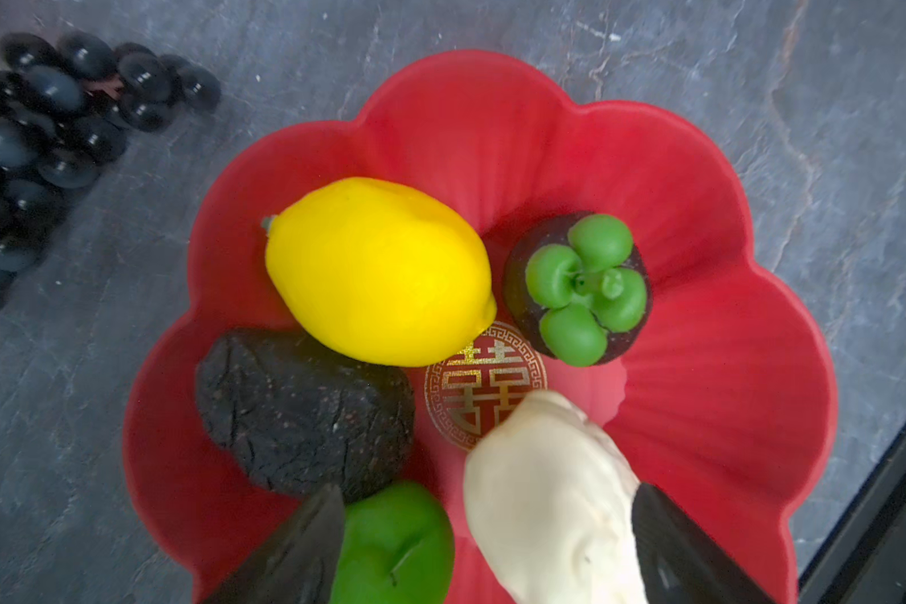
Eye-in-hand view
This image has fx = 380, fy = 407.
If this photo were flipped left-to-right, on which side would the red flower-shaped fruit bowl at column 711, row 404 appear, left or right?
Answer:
Left.
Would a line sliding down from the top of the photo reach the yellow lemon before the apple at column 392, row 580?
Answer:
Yes.
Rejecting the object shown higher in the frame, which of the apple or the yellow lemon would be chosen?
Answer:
The apple.
